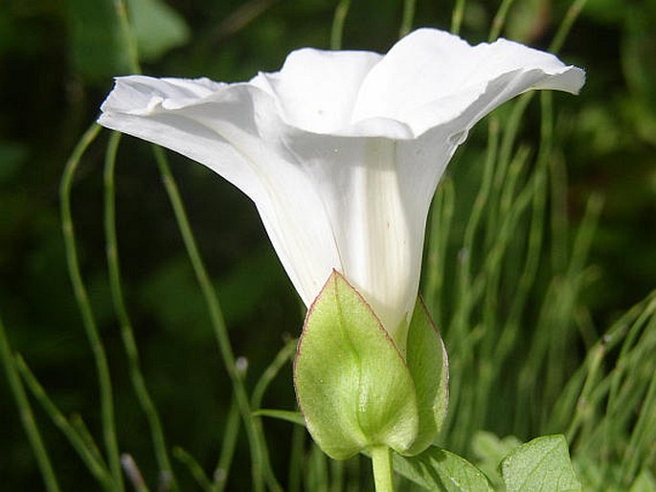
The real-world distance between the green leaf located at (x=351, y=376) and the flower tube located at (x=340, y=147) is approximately twenty-six millimetres.
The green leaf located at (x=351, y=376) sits one hundred seventy-seven millimetres from the camera.
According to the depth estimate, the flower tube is one hundred seventy-four millimetres from the camera.
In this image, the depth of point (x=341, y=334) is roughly one hundred seventy-six millimetres.
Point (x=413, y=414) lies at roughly one hundred seventy-seven millimetres from the camera.
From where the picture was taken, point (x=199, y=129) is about one hundred seventy-nine millimetres away.
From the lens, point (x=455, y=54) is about one hundred eighty-one millimetres away.
